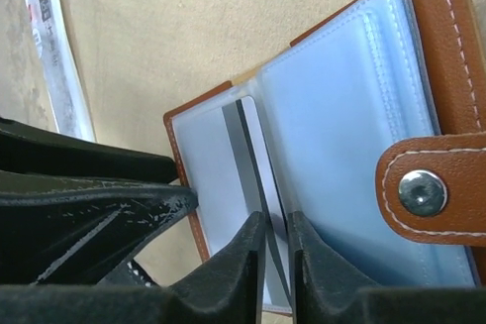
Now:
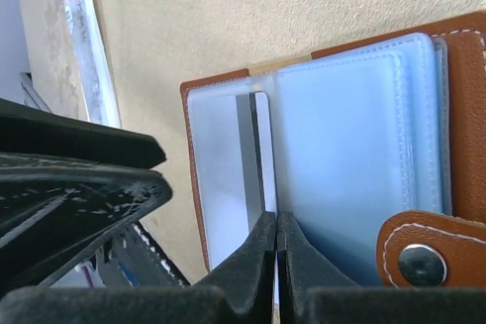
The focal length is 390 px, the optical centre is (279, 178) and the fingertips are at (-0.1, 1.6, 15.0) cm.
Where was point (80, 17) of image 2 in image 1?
[51, 41]
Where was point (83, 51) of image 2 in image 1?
[54, 74]
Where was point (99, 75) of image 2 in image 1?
[73, 99]
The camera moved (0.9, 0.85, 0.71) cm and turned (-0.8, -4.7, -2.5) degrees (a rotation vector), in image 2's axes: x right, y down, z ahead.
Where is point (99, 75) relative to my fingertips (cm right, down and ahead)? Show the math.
Match in image 1: (73, 99)
Lens distortion: small
Corrected for the turn = (73, 99) rotated by (0.8, 4.7, 2.5) degrees = (115, 89)
Parallax in x = 115 - 99 = 16 px
Pixels from centre = 115 - 279 = -164 px
Depth = (focal length · move right - pixels from centre · move ahead) / parallax = (390 · 0.9 - (-164) · 0.71) / 16 = (351 - (-116.44)) / 16 = 467.44 / 16 = 29.2 cm
Right of the camera ≈ -13.6 cm
Down from the camera ≈ -7.8 cm
Offset = (right, down, depth) - fingertips = (-13.6, -7.8, 29.2) - (-0.1, 1.6, 15.0) = (-13.5, -9.4, 14.2) cm
Between the fingers? no
